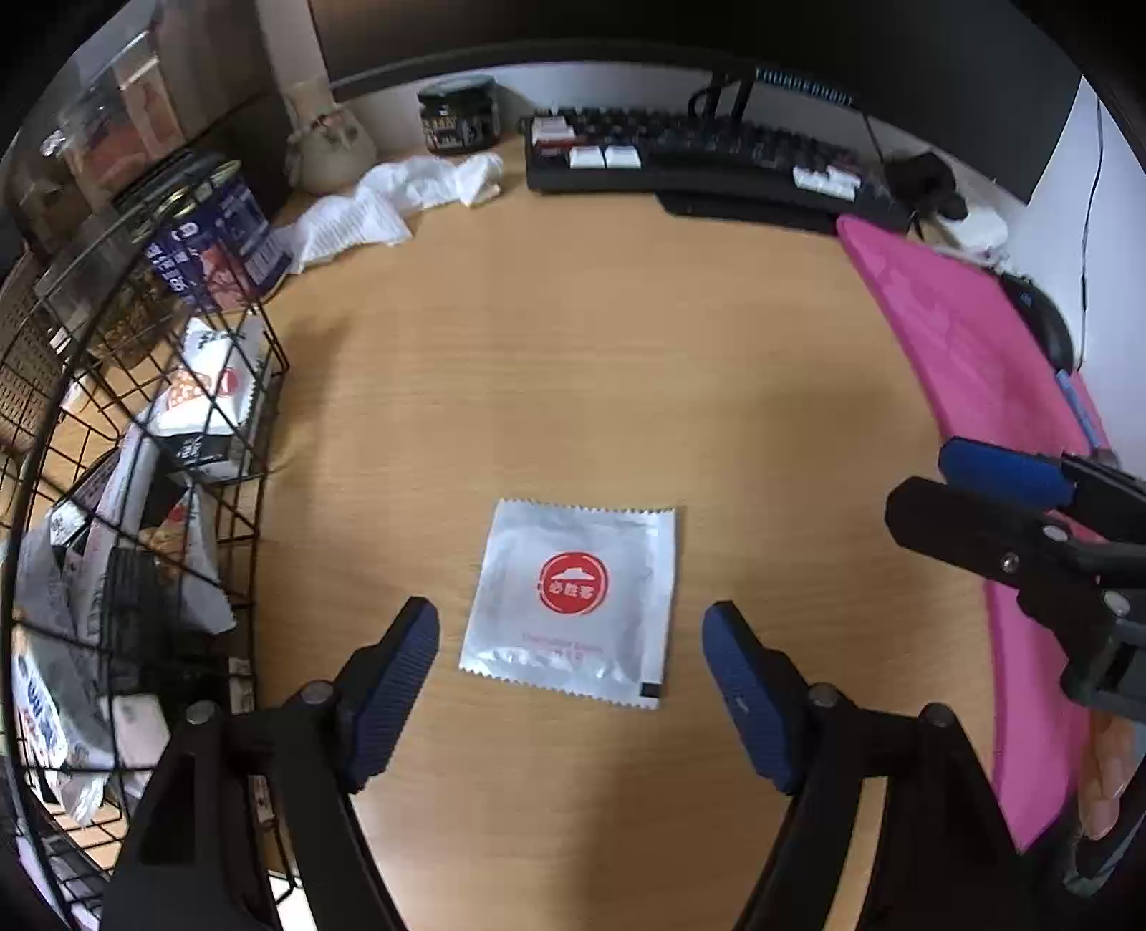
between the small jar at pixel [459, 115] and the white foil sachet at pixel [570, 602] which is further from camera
small jar
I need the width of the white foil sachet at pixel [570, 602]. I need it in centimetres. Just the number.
6.3
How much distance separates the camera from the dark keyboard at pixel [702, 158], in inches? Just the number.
8.9
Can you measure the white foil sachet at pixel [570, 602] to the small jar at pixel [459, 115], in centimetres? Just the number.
35.3
